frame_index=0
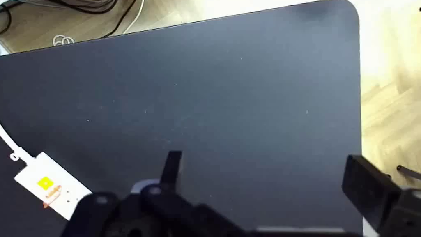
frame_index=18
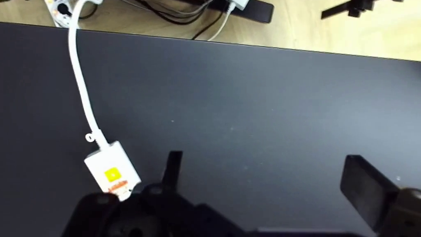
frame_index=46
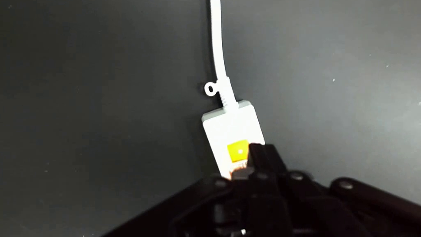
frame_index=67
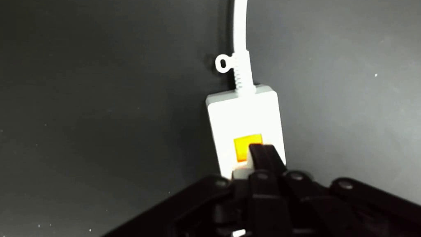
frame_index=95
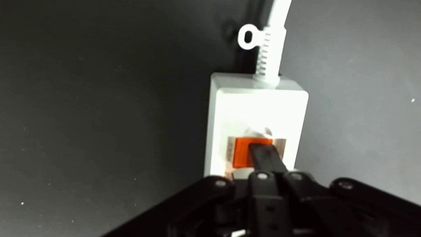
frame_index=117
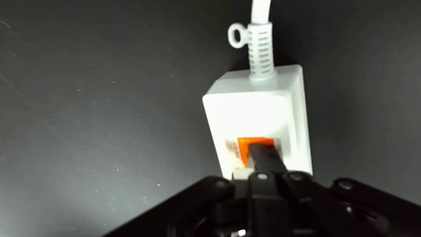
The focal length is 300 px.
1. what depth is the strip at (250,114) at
16.1 cm
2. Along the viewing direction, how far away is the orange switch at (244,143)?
17.1 cm
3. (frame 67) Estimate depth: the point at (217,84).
24.4 cm
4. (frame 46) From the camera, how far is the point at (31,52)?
29.1 cm
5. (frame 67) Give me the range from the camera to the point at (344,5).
23.4 cm
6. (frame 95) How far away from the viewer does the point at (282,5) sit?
16.0 cm
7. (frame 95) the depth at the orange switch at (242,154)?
17.1 cm
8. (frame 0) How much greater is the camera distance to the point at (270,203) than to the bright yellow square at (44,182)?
16.4 cm
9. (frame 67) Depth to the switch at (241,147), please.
22.4 cm
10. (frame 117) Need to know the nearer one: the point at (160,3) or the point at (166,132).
the point at (160,3)
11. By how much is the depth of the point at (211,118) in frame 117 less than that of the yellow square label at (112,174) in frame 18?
28.5 cm
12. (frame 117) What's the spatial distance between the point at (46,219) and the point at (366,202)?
43.0 cm
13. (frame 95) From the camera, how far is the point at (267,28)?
16.4 cm
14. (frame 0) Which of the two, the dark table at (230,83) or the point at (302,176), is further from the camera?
the point at (302,176)
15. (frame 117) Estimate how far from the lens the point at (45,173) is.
34.9 cm
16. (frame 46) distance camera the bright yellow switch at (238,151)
28.7 cm
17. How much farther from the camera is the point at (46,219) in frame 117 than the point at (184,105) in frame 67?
16.6 cm
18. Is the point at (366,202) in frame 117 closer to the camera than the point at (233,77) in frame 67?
yes
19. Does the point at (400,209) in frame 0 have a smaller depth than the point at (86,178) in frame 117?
yes
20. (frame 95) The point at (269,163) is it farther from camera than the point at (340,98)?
no
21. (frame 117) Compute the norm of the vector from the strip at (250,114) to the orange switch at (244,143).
1.9 cm
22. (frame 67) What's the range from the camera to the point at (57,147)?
25.0 cm
